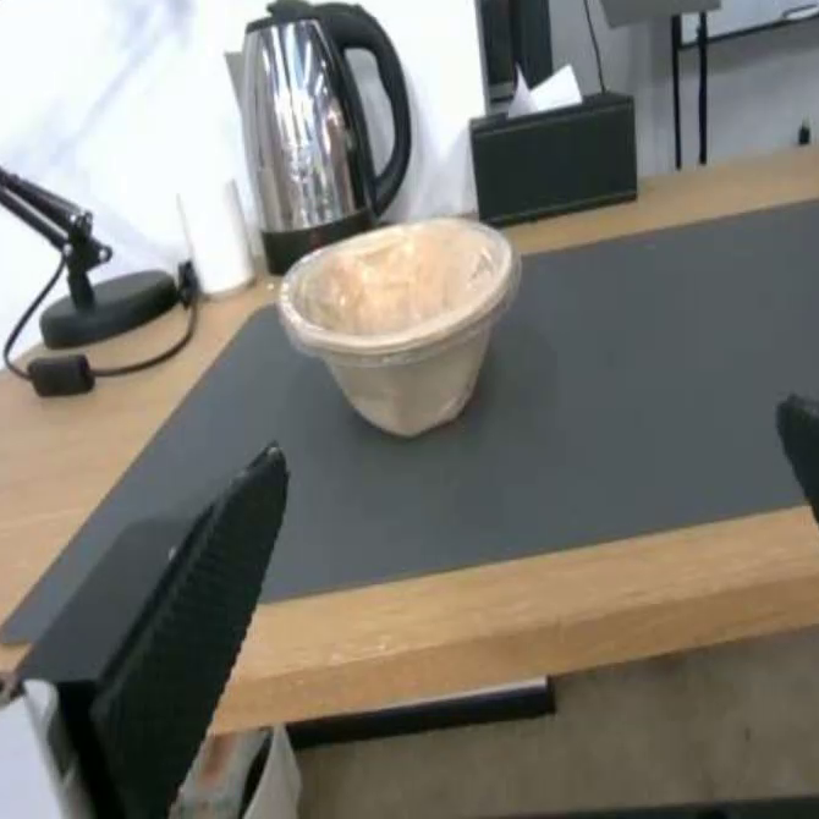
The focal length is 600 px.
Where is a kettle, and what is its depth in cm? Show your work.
Pixel: (322, 193)
Opposite edges: (245, 141), (410, 114)
Span in pixels = √((410 − 245)² + (141 − 114)²) = 167 px
Actual span ≈ 20.0 cm
Depth = focal length × actual span / span in pixels = 600 × 20.0 / 167 = 71.9 cm
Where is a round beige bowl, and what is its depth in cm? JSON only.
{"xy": [395, 303], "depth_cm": 45.2}
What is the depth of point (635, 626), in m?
0.223
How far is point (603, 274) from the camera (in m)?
0.527
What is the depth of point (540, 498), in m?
0.289
